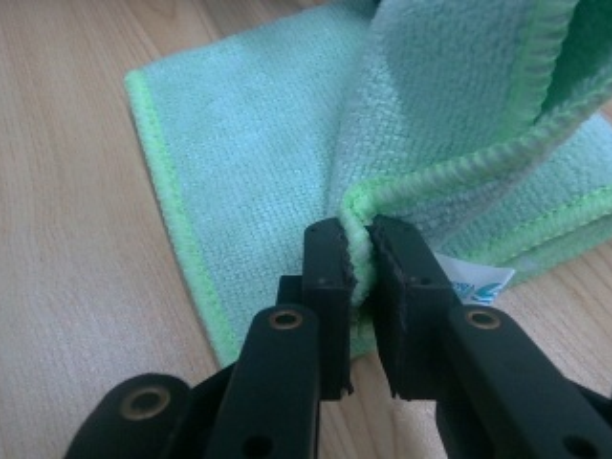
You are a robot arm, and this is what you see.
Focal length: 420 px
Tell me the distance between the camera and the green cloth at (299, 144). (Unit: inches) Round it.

About 6 inches.

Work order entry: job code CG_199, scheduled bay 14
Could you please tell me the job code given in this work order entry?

CG_199

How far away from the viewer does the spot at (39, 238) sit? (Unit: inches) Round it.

The spot at (39, 238) sits about 5 inches away.

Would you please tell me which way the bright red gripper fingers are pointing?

The gripper fingers are actually black rather than red, and they point up towards the middle of the photo.

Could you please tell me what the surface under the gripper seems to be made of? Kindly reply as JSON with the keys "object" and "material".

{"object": "surface", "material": "wood or wood-effect laminate"}

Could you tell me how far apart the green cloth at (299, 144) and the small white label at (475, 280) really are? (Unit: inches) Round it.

roughly 3 inches

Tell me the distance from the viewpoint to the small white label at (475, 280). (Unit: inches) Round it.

It's roughly 4 inches from the lens.

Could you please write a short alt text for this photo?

A black two-fingered gripper pinches the edge of a folded item on a light brown, wood-grained surface.

